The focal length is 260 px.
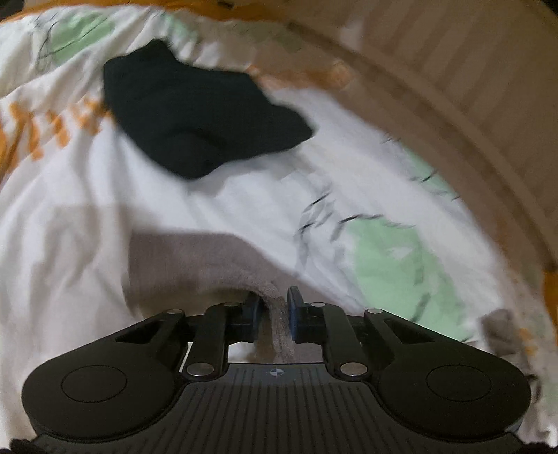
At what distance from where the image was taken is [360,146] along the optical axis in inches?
19.23

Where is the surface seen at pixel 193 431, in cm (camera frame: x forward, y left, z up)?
(3.9, 1.7, -4.0)

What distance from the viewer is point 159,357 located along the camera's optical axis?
0.063 metres

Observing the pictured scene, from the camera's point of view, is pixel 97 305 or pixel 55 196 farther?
pixel 55 196

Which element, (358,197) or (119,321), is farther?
(358,197)

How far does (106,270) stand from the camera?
5.69 inches

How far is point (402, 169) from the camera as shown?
1.762 feet

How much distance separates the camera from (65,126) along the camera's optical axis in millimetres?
193

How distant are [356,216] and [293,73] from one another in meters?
0.497

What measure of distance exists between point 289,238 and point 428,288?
0.228m

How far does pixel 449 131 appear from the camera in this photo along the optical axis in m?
0.774

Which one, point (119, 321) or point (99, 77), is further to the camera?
point (99, 77)

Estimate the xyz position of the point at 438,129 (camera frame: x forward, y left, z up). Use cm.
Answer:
(79.5, -62.8, 40.1)

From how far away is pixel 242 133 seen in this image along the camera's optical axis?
0.264 m

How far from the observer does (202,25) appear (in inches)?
17.58

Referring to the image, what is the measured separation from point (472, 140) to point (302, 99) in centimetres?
71.4

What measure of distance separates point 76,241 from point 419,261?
41.8 cm

